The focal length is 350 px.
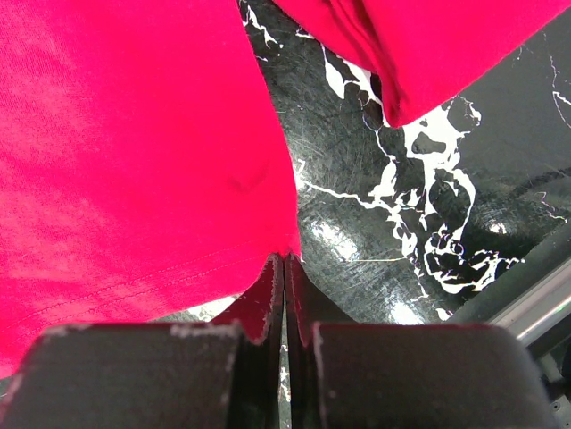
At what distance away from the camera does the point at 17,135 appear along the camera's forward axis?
5.44 inches

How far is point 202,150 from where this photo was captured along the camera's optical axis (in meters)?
0.15

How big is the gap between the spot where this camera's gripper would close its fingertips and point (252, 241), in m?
0.02

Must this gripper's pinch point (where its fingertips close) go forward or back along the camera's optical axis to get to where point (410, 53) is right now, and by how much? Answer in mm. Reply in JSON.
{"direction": "back", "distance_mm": 22}

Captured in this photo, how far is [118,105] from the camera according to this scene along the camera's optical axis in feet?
0.46

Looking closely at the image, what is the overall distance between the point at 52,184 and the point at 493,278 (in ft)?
0.74

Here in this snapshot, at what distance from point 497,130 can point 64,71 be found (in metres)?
0.20

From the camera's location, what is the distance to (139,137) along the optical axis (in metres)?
0.14

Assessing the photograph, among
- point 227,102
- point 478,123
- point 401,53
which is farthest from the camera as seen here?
point 478,123

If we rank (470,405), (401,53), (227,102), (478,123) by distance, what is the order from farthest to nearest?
1. (478,123)
2. (227,102)
3. (401,53)
4. (470,405)

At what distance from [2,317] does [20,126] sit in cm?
8.4

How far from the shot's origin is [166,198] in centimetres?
15.3

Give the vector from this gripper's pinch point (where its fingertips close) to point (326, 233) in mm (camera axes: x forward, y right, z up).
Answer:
(23, 20, 12)

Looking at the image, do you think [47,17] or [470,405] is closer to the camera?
[470,405]

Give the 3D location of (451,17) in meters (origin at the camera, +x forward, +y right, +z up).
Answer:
(0.127, 0.060, 0.074)

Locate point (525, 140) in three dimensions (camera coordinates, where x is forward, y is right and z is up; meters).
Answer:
(0.175, 0.120, 0.039)

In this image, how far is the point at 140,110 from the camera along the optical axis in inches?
5.62

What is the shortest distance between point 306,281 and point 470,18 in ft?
0.38

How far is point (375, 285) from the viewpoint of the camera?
0.604 ft

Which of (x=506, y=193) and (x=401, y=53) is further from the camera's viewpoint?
(x=506, y=193)

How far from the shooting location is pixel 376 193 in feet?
0.56

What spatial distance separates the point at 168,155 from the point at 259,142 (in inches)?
1.55

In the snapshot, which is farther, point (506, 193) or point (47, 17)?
point (506, 193)

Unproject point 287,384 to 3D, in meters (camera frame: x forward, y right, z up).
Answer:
(0.100, 0.000, -0.048)

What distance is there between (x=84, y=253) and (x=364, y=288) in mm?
135

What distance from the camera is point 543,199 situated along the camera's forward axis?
0.611 feet

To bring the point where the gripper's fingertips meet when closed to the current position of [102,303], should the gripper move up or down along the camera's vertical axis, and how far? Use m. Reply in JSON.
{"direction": "down", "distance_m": 0.020}
